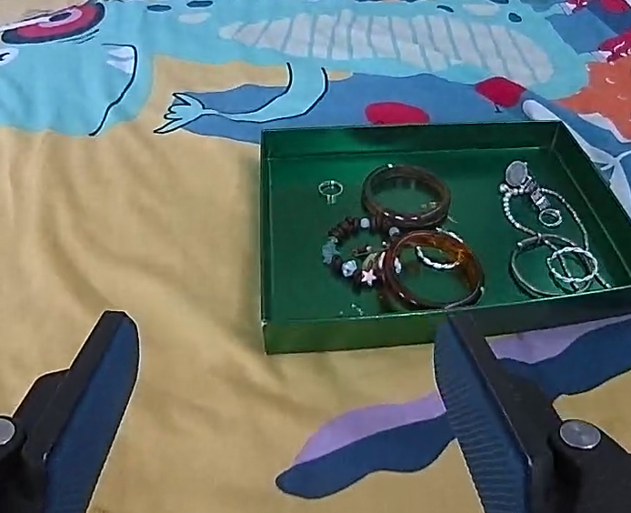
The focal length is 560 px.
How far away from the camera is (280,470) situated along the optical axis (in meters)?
0.312

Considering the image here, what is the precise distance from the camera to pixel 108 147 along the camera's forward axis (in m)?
0.534

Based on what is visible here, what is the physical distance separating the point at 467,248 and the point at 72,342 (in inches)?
11.91

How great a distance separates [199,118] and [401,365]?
35.1cm

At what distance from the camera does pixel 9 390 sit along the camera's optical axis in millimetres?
333

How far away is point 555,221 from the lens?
1.496ft

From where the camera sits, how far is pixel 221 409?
1.119 ft

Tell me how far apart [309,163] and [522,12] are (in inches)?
21.49

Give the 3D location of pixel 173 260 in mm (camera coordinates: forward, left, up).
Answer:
(426, 110, -5)

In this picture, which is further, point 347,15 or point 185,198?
point 347,15

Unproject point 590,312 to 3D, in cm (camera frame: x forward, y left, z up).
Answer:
(37.3, -19.9, -4.6)

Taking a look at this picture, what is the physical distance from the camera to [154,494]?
297 millimetres

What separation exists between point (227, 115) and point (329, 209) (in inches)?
7.45

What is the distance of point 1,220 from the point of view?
0.455m

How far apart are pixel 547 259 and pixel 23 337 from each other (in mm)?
404

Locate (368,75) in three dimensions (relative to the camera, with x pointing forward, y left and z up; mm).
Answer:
(630, -64, 211)

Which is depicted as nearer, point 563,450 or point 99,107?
point 563,450

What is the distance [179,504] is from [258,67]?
1.713 ft

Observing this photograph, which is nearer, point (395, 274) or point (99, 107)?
point (395, 274)

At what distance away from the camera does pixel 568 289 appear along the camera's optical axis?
40.1 centimetres

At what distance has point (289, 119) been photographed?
56.8 cm

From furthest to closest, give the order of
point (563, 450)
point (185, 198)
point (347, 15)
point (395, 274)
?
1. point (347, 15)
2. point (185, 198)
3. point (395, 274)
4. point (563, 450)

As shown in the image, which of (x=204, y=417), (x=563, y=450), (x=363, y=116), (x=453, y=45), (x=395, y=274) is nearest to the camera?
(x=563, y=450)
